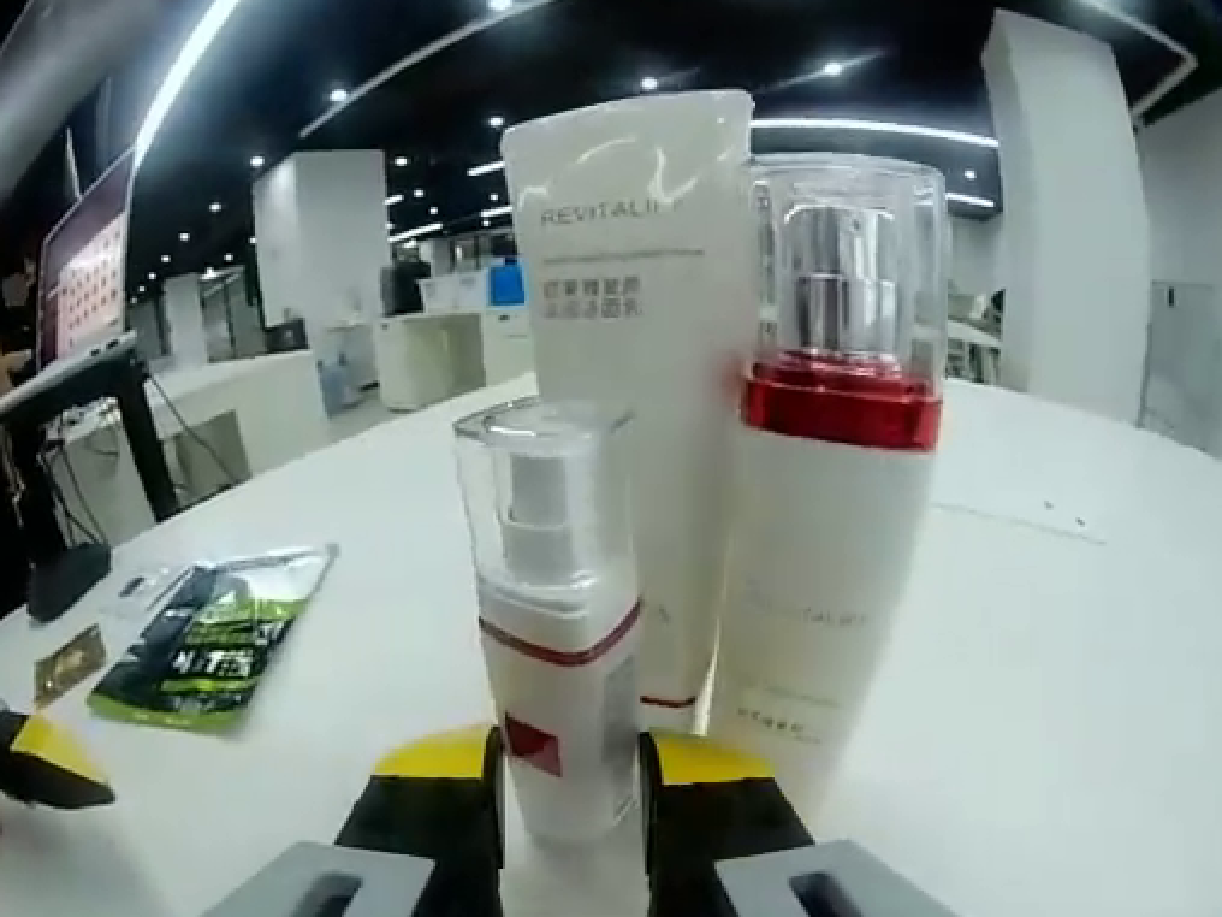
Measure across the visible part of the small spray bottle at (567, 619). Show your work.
True size ≈ 3.0 cm
Endpoints: (483, 625), (639, 615)
Size in pixels = √((639 − 483)² + (625 − 615)²) = 156 px
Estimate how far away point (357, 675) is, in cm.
20.2
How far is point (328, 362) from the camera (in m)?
3.94
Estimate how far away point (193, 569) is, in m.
0.28
